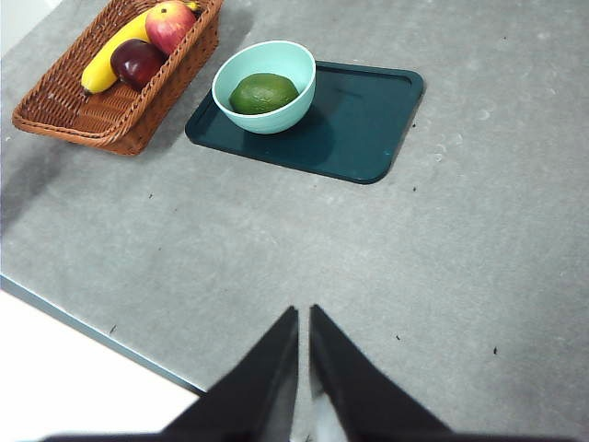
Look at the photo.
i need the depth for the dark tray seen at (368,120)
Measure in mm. 473 mm
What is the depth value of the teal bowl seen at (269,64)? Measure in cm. 51 cm
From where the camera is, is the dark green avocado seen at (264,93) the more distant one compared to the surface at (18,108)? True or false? false
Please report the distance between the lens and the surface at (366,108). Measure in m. 0.48 m
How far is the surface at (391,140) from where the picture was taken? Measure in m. 0.45 m
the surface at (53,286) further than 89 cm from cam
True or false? false
